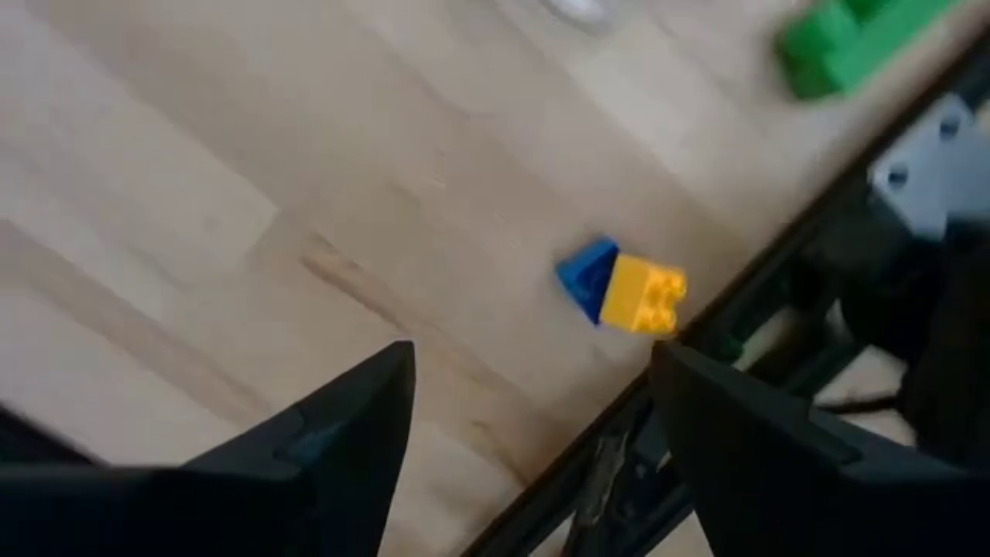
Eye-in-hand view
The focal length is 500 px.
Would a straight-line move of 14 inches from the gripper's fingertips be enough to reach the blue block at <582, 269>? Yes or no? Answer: Yes
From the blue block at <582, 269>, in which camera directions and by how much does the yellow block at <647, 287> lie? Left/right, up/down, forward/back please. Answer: Right by 1.0 inches, down by 0.3 inches, back by 0.9 inches
